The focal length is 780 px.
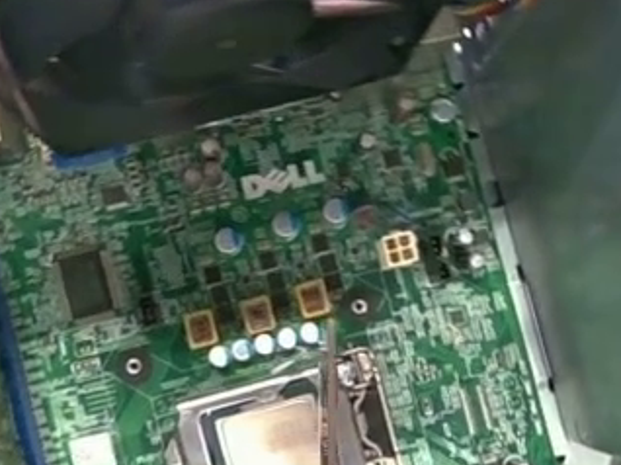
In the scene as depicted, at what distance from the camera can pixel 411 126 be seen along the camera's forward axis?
26.3 cm

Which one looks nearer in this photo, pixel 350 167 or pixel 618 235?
pixel 618 235

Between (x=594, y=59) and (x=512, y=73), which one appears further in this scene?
(x=512, y=73)

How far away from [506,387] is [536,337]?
0.072 ft

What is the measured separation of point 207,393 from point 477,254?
0.096 m

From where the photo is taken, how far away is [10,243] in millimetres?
246

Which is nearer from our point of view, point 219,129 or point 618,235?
point 618,235

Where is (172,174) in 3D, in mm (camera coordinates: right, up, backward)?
(-45, 18, -254)

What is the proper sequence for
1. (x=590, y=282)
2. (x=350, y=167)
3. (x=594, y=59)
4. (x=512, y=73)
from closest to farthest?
(x=594, y=59) < (x=590, y=282) < (x=512, y=73) < (x=350, y=167)

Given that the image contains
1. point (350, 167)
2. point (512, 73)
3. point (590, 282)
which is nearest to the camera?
point (590, 282)

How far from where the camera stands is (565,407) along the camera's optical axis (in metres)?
0.258

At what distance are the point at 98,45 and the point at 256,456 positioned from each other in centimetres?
13.5

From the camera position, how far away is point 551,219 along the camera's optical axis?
0.235 metres

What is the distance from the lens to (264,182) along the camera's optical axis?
255 mm

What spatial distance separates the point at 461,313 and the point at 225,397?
3.22 inches

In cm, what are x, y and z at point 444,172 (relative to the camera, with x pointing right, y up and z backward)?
(4.4, 1.9, -26.0)

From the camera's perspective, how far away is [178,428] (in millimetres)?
237

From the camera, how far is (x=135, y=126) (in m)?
0.198

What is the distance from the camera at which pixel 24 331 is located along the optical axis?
0.797 ft

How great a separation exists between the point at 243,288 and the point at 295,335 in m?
0.023

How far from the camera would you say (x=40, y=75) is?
0.162 m

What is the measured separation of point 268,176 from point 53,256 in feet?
0.243

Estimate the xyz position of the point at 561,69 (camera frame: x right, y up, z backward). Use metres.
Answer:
(0.065, 0.042, -0.208)
